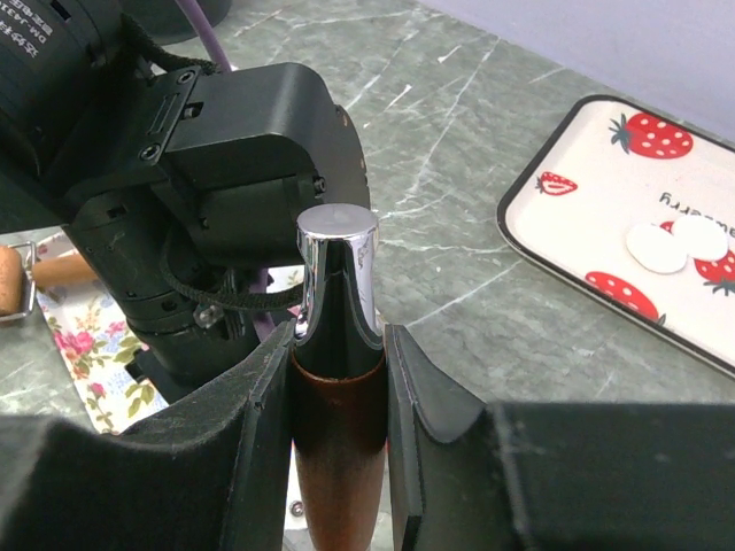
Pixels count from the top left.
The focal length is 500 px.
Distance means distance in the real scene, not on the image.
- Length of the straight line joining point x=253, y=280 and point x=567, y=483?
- 182 mm
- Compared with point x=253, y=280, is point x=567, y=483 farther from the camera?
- no
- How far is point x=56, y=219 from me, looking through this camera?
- 157 mm
